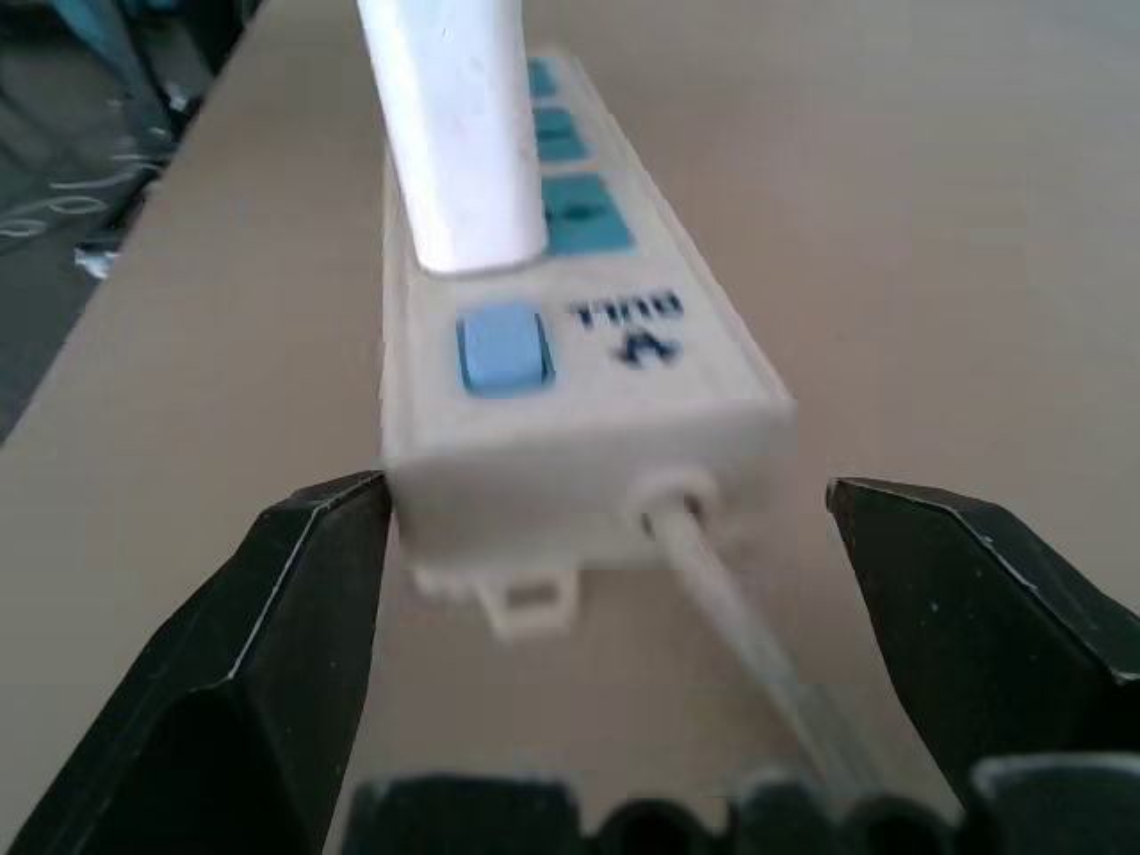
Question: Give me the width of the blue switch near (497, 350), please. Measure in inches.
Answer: 0.5 inches

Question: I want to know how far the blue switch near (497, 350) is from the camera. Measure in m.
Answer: 0.102 metres

